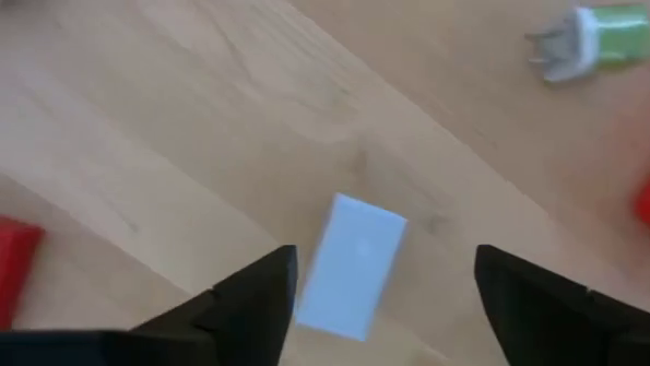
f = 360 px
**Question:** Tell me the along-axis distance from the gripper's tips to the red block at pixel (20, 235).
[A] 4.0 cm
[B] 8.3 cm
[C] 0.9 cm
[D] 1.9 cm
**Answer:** A

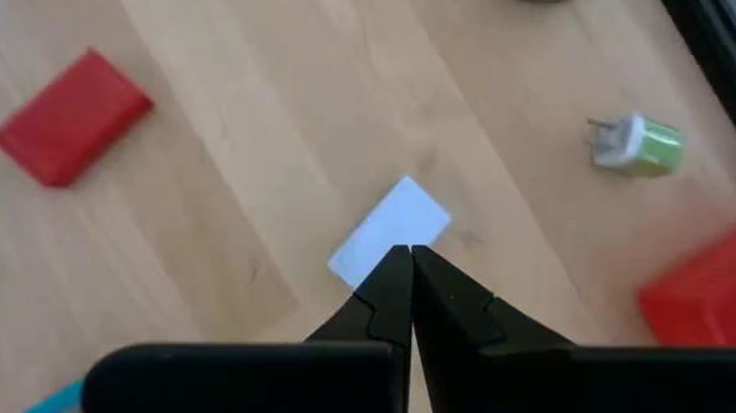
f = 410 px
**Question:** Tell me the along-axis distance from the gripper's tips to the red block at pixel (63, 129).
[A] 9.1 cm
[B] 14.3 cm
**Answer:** A

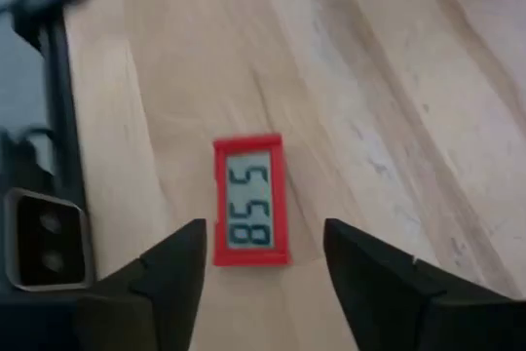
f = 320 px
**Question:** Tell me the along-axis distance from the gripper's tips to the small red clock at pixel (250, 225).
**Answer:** 2.6 cm.

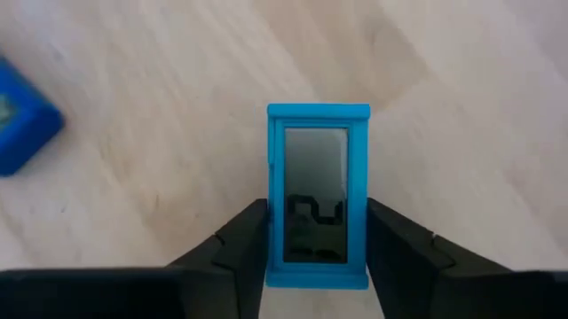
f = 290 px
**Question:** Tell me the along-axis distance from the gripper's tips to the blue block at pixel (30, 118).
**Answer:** 1.5 cm.

